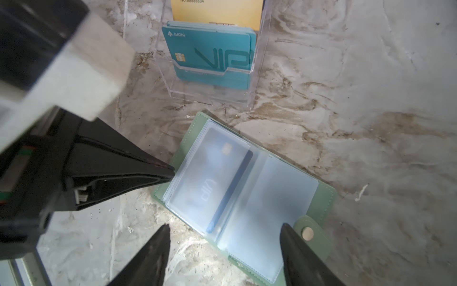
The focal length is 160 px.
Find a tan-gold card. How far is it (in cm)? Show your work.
Location: (217, 10)
Endpoints: (172, 15), (261, 15)
Span in the image = 261 - 172 = 89 px
Real span ~ 9.0 cm
Depth = focal length * real span / span in the image = 160 * 9.0 / 89 = 16.2 cm
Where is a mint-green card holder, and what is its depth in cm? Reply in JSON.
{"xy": [324, 198], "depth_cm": 14.5}
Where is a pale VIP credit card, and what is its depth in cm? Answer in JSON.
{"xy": [205, 178], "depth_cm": 16.4}
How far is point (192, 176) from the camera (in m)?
0.167
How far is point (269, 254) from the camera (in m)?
0.145
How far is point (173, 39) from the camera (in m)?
0.159
